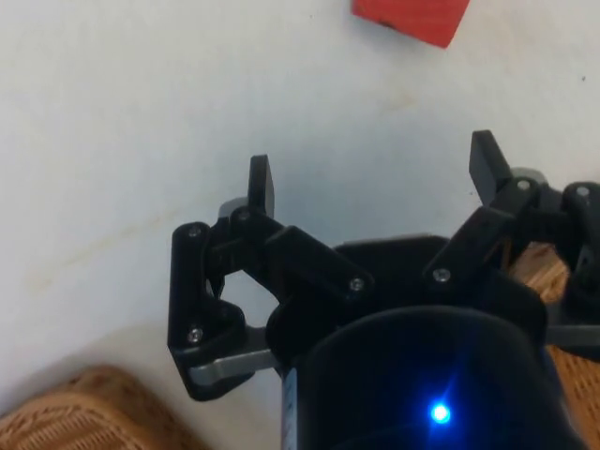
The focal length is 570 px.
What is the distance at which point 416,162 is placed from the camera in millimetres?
348

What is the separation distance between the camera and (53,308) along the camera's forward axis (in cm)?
42.2

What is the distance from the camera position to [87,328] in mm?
430

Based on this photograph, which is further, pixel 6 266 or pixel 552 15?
pixel 6 266

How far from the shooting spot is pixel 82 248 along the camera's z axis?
0.39 m

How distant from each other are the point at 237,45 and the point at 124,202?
0.13 m

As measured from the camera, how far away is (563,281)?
307 millimetres

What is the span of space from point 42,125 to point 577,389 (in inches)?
15.96

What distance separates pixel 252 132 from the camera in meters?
0.34

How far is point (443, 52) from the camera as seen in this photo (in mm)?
314

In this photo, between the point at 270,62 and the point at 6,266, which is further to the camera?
the point at 6,266

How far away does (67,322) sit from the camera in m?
0.43

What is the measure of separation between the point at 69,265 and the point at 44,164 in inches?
3.02

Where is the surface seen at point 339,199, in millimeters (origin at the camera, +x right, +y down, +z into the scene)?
(24, -23, 364)

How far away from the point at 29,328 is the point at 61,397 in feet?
0.25

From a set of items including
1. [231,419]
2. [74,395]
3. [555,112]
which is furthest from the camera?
[231,419]

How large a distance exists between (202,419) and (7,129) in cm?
26.8

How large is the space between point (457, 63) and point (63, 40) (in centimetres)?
22.0

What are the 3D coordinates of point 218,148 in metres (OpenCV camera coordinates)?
(-0.051, -0.053, 0.350)

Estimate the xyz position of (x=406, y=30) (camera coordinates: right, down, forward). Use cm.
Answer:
(4.7, -9.3, 26.1)

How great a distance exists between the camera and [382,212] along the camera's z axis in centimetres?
36.7

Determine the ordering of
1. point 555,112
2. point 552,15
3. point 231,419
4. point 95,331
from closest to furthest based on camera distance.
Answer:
point 552,15
point 555,112
point 95,331
point 231,419
